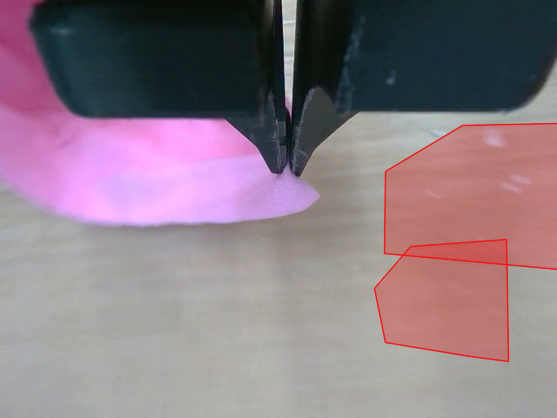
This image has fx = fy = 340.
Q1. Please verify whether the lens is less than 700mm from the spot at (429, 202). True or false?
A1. True

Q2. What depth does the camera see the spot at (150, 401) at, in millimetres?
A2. 303mm

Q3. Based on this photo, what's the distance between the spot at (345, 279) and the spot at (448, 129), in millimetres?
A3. 157mm

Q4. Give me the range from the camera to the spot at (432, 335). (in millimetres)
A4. 288mm

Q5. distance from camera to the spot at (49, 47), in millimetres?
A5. 31mm

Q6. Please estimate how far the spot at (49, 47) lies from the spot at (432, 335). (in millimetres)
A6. 323mm

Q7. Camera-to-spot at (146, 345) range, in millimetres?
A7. 304mm

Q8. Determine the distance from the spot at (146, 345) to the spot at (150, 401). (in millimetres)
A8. 50mm

